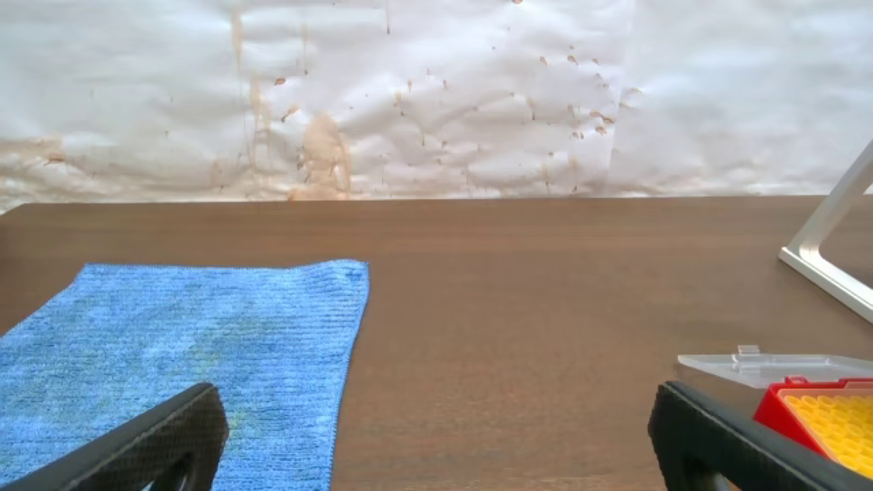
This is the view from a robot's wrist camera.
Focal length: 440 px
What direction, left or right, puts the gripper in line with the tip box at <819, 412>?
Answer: right
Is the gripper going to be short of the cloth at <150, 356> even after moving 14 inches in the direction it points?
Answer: nope
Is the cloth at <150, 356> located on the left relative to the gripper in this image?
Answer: yep
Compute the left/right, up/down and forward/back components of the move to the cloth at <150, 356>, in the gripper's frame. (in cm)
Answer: 22.9 centimetres to the left, then 15.6 centimetres down, then 18.4 centimetres forward
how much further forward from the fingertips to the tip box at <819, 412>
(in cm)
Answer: around 11.2 centimetres
